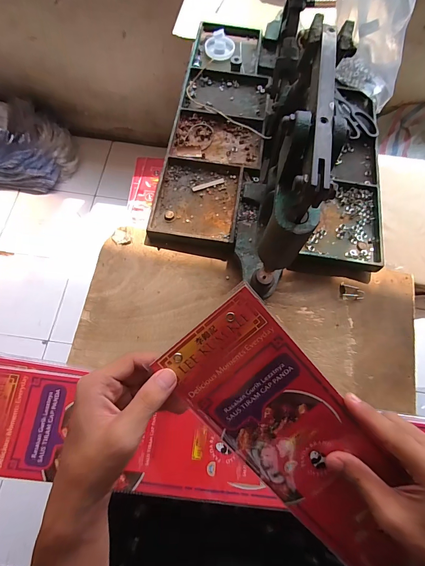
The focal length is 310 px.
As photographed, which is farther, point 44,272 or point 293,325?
point 44,272

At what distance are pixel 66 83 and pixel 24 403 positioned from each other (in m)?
1.44

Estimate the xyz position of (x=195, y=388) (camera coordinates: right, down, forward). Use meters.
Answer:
(-0.015, 0.092, 0.267)

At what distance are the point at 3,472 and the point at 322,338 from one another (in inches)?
16.40

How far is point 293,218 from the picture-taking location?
25.8 cm

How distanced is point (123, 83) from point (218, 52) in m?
0.77

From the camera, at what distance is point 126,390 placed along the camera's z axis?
0.27m

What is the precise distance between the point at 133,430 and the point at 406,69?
1.42 metres

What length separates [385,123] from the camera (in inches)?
46.52

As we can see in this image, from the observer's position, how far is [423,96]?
3.920 feet

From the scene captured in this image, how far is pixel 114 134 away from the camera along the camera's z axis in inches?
59.32

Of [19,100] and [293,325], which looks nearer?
[293,325]

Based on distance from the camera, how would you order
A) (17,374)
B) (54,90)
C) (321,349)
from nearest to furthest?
(17,374)
(321,349)
(54,90)

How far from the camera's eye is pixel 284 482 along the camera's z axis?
0.29 meters

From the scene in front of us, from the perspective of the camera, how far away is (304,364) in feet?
0.88

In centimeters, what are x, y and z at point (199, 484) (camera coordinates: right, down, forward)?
(-1.4, 22.4, 34.0)

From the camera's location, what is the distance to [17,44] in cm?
119.7

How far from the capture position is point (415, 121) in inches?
46.39

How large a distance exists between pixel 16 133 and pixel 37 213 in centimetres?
41.7

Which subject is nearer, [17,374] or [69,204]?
[17,374]

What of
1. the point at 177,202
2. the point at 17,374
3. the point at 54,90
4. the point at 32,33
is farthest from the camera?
the point at 54,90

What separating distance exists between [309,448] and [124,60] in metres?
1.38

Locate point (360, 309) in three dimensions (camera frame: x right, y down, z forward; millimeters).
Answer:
(221, 40, 459)
